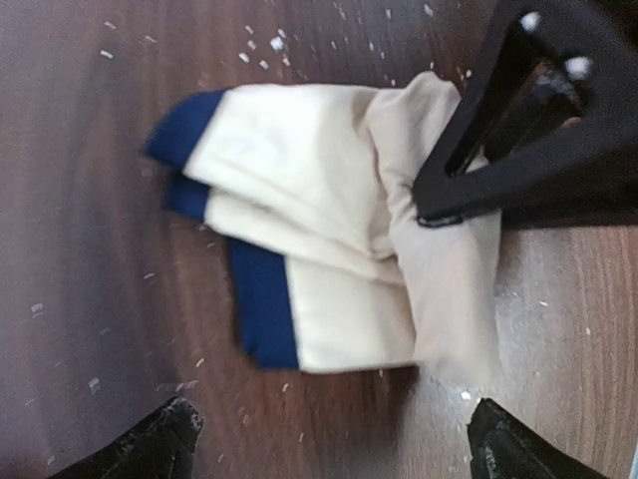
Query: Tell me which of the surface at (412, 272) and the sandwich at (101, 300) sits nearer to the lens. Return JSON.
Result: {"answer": null}
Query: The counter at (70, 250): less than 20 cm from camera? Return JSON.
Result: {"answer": true}
